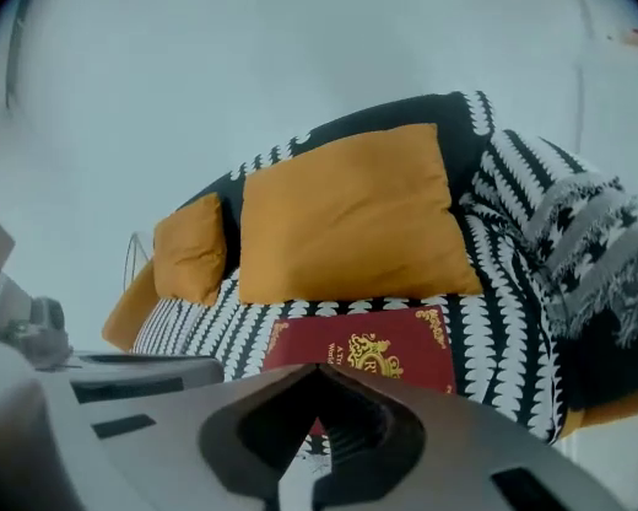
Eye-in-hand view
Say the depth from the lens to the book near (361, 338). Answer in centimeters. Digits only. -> 23.5
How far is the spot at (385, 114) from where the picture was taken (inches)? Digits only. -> 15.3
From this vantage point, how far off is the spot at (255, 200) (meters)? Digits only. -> 0.442
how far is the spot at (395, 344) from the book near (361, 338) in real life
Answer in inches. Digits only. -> 1.9
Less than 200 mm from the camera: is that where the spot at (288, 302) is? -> No.
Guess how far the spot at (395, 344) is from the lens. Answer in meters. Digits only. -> 0.210
